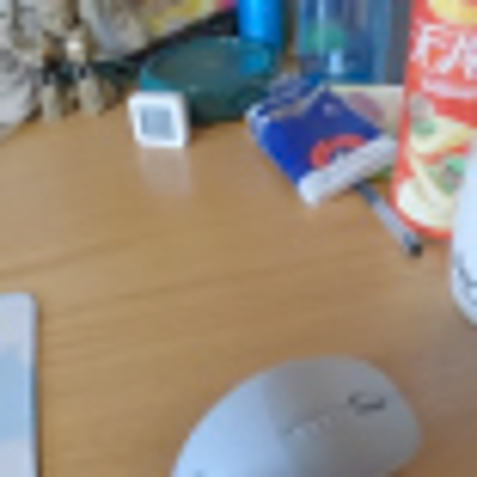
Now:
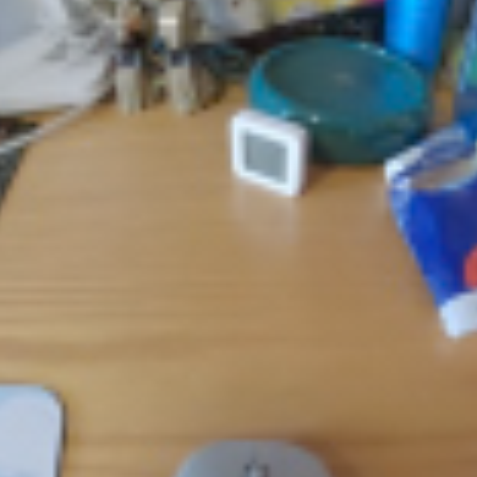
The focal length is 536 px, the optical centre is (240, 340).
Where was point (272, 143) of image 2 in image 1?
[160, 110]
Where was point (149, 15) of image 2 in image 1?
[59, 44]
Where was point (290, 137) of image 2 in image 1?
[172, 101]
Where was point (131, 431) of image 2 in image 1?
[87, 302]
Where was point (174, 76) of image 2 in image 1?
[83, 87]
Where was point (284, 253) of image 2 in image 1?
[181, 181]
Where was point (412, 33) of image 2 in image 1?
[259, 22]
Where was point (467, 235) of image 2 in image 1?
[310, 137]
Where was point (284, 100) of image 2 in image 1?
[166, 83]
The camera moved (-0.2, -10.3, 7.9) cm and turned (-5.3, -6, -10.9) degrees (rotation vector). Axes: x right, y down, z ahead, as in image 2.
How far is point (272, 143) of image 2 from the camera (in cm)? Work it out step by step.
In image 1: (160, 110)
Lens distortion: too large to triangulate
Depth ≈ 27.9 cm
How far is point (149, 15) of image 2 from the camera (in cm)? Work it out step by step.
In image 1: (59, 44)
Lens distortion: too large to triangulate
Depth ≈ 31.5 cm
